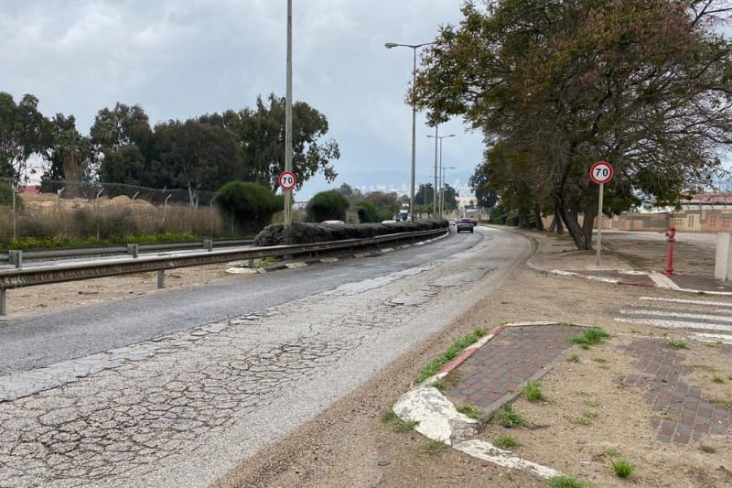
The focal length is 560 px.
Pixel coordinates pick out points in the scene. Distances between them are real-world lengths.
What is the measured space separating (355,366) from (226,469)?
254 centimetres

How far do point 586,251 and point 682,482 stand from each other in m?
20.1

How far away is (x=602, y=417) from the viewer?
428cm

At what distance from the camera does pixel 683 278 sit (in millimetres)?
14016

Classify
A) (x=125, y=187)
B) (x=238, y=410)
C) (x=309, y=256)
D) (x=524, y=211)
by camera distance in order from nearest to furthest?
(x=238, y=410) → (x=309, y=256) → (x=125, y=187) → (x=524, y=211)

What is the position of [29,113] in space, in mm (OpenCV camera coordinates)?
(-37028, -14408, 61562)

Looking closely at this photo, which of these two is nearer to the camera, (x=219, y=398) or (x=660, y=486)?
(x=660, y=486)

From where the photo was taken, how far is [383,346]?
701 cm

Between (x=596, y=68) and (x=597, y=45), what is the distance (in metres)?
0.96

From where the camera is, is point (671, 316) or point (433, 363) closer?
point (433, 363)

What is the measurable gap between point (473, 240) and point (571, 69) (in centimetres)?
2204

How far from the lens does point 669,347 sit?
21.2 ft

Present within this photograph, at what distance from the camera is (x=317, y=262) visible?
1853 centimetres

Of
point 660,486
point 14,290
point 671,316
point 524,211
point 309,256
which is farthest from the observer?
point 524,211

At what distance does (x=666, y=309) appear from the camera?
972 cm

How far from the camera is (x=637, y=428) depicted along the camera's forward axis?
4059 mm

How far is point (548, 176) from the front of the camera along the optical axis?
20.0 meters

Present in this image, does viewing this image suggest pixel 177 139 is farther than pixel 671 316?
Yes

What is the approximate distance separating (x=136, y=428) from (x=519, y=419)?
2.90m

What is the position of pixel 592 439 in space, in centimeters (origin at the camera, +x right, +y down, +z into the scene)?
(158, 136, 390)

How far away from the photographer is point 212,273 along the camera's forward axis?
1536 centimetres

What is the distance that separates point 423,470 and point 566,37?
1658 centimetres

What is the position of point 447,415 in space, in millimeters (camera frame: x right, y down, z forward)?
(617, 1289, 4211)
